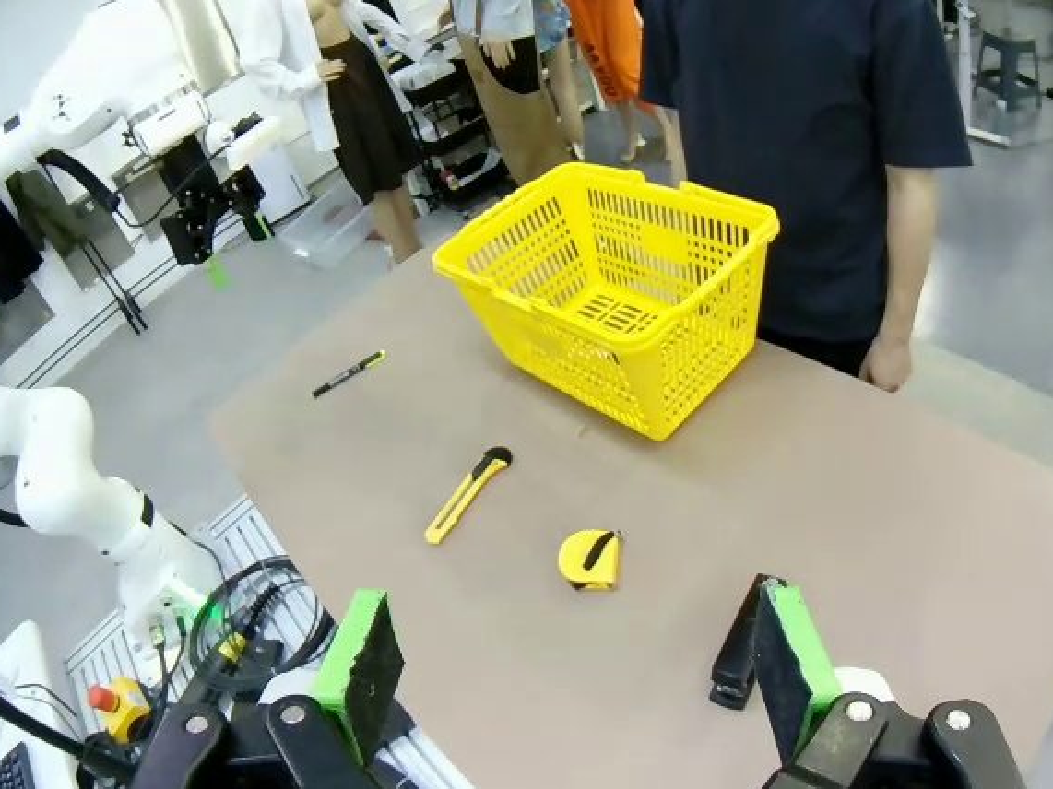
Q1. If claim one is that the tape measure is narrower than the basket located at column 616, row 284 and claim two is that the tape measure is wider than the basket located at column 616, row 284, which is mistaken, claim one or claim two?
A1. Claim two.

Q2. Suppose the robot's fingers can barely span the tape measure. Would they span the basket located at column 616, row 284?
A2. No.

